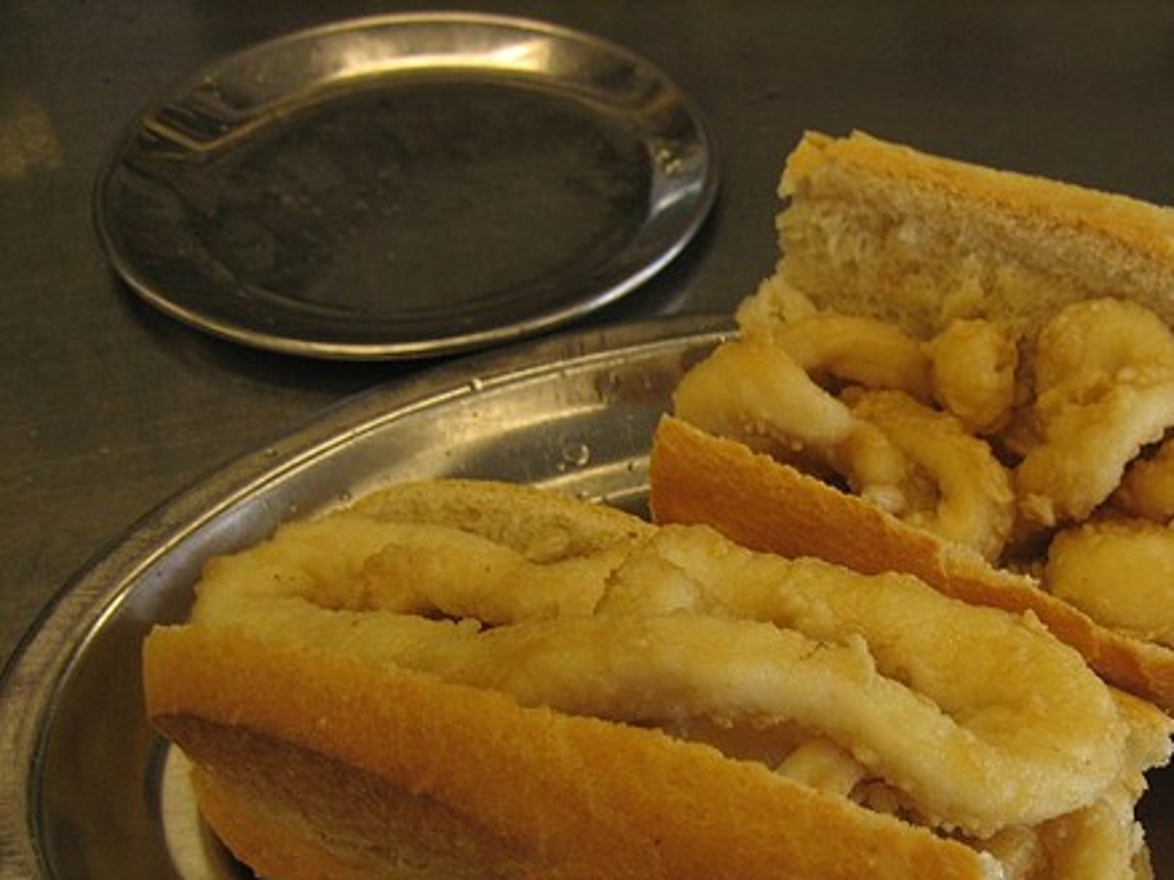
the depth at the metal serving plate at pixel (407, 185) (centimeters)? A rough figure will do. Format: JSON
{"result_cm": 49}
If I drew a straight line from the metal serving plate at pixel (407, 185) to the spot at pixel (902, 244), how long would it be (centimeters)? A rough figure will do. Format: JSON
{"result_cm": 19}
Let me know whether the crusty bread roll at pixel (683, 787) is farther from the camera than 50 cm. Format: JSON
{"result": false}
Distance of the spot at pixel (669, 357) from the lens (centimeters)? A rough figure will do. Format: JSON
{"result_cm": 39}
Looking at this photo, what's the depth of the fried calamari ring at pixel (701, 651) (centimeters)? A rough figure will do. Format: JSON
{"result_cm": 27}
